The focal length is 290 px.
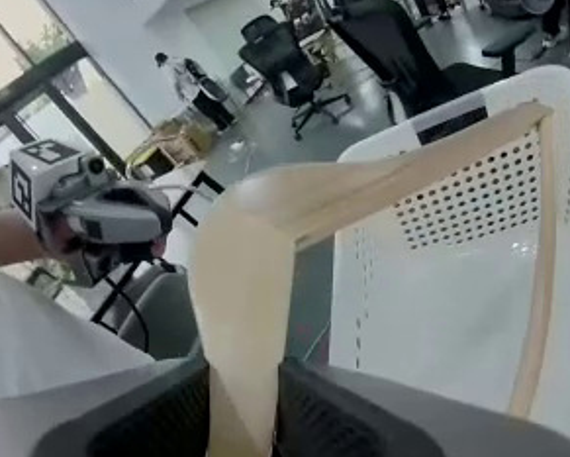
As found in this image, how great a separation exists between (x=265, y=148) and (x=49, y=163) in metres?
3.046

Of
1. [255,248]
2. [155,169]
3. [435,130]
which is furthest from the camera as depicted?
[155,169]

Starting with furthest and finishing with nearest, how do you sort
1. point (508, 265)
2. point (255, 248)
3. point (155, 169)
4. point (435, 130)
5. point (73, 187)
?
point (155, 169) → point (508, 265) → point (435, 130) → point (73, 187) → point (255, 248)

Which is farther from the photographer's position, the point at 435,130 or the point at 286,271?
the point at 435,130

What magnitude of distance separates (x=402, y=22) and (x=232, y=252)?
946mm

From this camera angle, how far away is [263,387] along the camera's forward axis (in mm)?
106

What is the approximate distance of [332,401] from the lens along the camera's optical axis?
0.081 m

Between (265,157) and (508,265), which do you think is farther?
(265,157)

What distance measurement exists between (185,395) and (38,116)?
16.583 feet

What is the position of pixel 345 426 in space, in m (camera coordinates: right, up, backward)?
(0.018, -0.055, -0.074)

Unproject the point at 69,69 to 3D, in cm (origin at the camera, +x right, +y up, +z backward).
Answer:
(-340.9, 256.8, -363.4)

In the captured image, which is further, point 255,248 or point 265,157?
point 265,157

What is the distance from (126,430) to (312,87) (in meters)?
2.729

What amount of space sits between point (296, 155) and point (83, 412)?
8.789 ft

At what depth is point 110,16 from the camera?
3.788 meters

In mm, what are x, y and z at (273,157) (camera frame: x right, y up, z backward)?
(-109, 701, -2893)

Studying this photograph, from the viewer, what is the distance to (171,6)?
405.9 cm

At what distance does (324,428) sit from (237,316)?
0.166 ft

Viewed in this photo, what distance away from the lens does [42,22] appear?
3.197m

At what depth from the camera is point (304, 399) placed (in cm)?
9.2

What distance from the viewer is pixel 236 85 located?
440.1 cm

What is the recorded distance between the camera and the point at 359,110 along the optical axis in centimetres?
258.2

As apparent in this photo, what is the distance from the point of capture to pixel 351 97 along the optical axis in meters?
2.873
